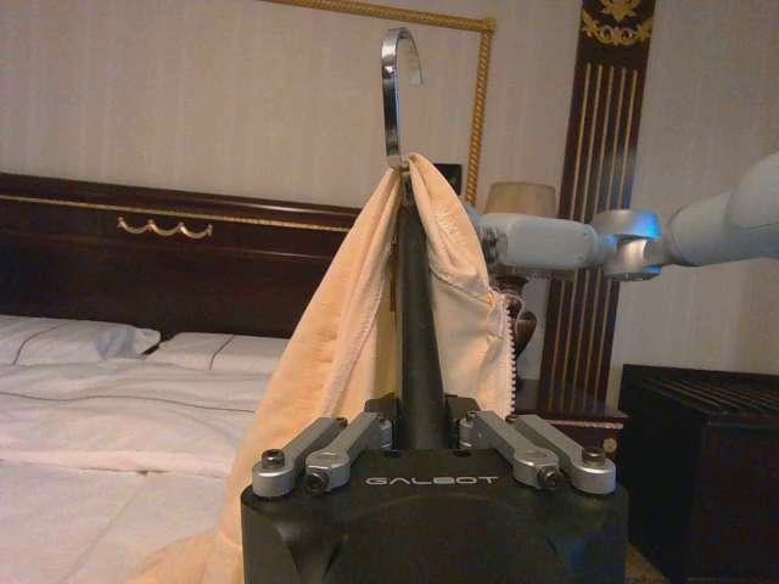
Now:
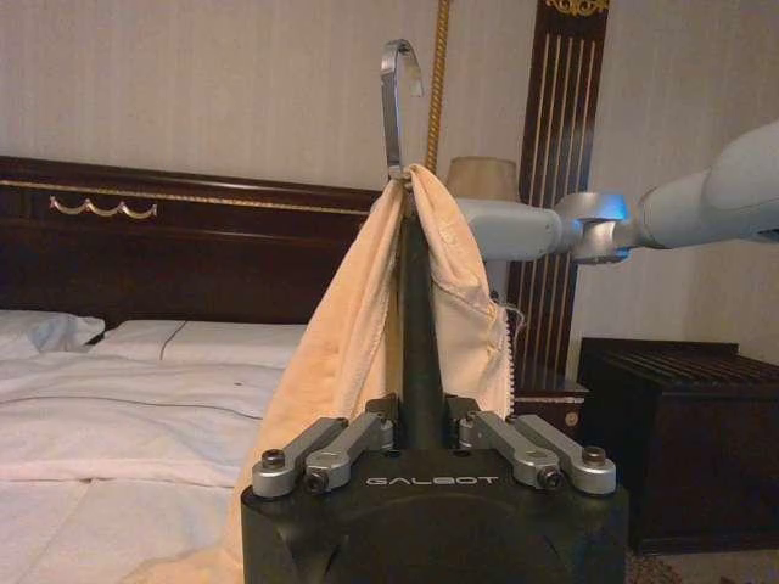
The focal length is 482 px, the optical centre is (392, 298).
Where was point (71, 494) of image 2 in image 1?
[130, 483]
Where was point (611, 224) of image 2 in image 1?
[643, 242]
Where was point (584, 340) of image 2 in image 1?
[626, 366]
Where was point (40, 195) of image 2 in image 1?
[110, 216]
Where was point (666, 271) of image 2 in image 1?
[713, 299]
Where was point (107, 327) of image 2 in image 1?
[162, 339]
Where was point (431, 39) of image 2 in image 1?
[473, 70]
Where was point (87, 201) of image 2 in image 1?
[150, 221]
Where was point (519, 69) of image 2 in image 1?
[559, 98]
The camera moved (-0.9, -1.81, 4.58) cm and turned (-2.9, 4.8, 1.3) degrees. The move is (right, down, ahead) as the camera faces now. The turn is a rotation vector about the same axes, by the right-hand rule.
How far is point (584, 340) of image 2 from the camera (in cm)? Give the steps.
In image 1: (626, 366)
Lens distortion: small
With the camera's turn undone = (626, 366) rotated by (2.9, -4.8, -1.3) degrees = (578, 335)
Disparity in x = 578 - 584 = -6 px, too small to triangulate
Depth ≈ 208.5 cm
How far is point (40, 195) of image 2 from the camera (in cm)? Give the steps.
In image 1: (110, 216)
Lens distortion: small
With the camera's turn undone = (110, 216) rotated by (2.9, -4.8, -1.3) degrees = (47, 193)
Disparity in x = 47 - 40 = 7 px, too small to triangulate
Depth ≈ 162.9 cm
